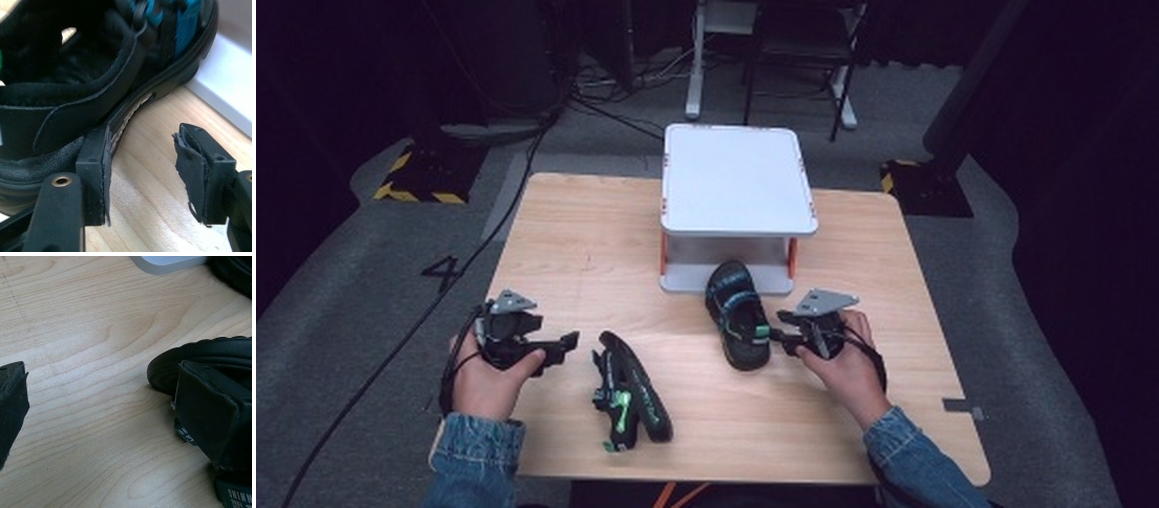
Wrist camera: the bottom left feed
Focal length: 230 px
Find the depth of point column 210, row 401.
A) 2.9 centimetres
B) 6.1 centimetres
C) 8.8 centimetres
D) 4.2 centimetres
C

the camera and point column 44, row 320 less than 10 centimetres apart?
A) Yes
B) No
B

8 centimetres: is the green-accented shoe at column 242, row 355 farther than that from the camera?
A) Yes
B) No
A

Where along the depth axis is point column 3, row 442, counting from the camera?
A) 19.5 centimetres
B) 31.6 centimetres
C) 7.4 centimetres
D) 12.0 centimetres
C

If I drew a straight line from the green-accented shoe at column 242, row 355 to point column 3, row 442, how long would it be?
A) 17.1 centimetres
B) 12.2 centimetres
B

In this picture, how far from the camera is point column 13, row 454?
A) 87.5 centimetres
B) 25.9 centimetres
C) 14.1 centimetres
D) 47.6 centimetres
C

